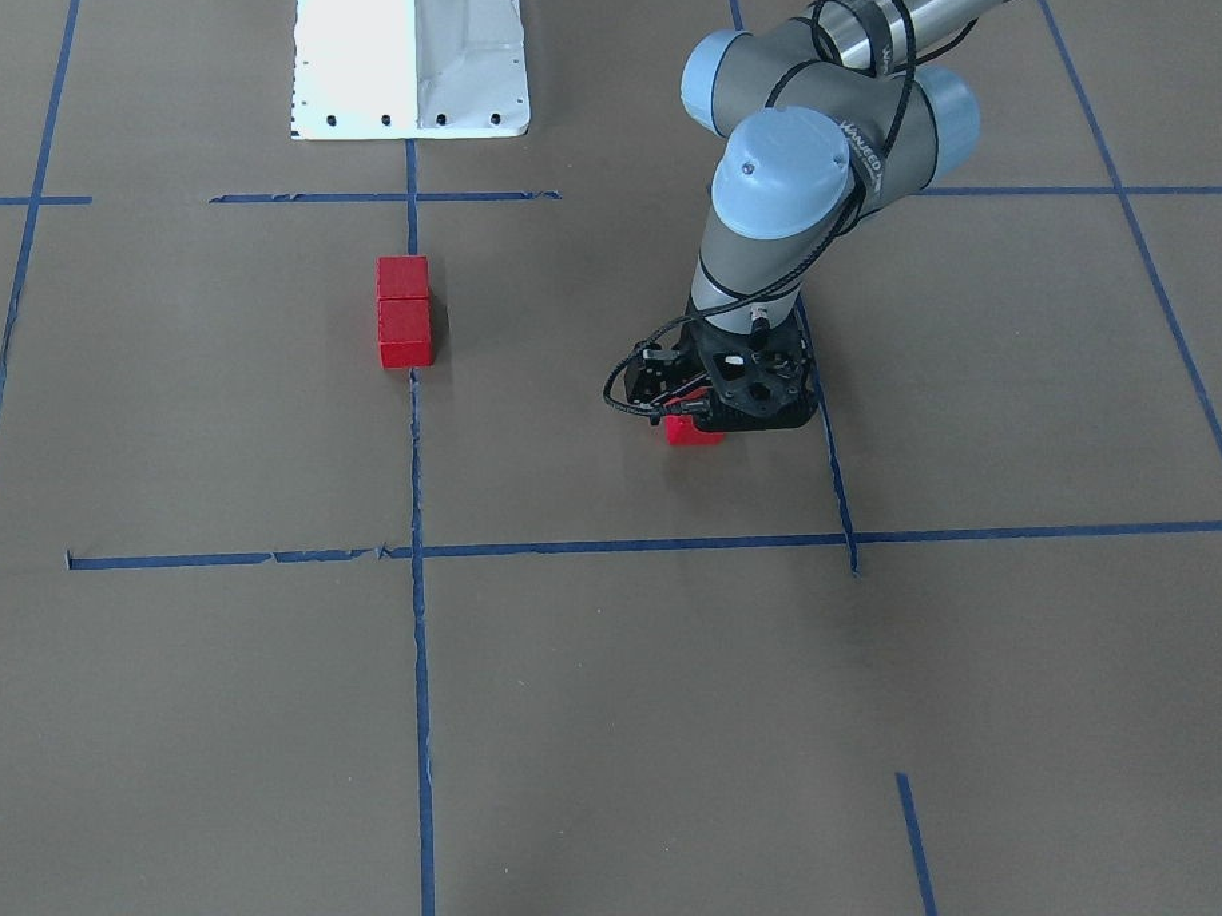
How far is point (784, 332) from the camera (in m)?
0.677
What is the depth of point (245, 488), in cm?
85.2
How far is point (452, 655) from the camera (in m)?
0.800
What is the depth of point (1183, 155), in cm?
106.8
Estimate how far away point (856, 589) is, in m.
0.843
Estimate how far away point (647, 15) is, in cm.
112.4
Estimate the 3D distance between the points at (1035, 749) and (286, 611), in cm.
65.2
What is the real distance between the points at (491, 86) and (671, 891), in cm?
83.5
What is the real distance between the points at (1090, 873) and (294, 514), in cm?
73.1
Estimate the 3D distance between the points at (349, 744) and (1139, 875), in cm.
65.3
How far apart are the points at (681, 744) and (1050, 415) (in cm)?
51.0
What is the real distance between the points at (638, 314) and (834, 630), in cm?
35.9
